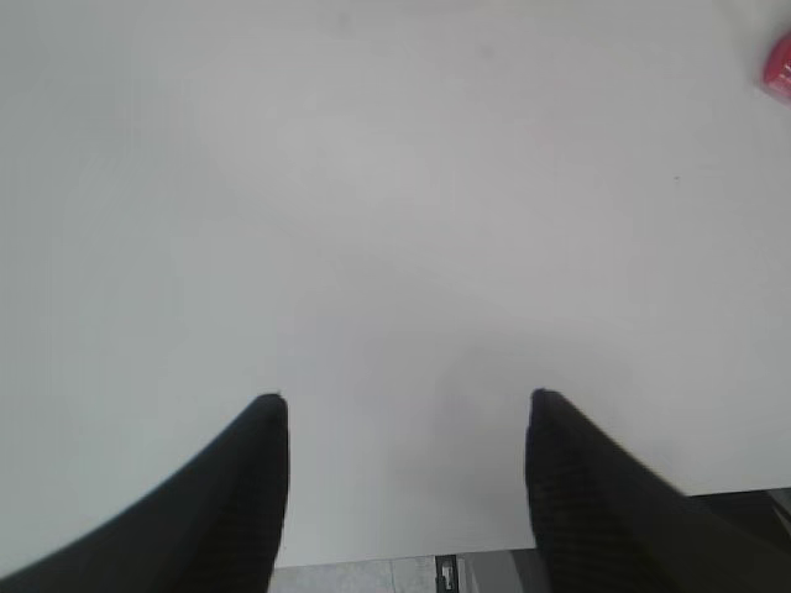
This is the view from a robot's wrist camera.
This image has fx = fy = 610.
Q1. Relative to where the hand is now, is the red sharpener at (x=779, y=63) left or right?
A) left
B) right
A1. B

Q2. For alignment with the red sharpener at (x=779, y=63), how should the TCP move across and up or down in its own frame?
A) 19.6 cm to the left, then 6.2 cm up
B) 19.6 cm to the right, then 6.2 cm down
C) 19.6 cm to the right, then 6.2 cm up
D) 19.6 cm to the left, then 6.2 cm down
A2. C

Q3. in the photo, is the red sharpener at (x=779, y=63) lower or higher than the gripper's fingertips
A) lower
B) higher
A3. B

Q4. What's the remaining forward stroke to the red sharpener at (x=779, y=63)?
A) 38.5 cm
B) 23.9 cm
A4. B

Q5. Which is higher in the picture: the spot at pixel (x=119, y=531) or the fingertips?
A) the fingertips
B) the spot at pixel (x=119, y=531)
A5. A

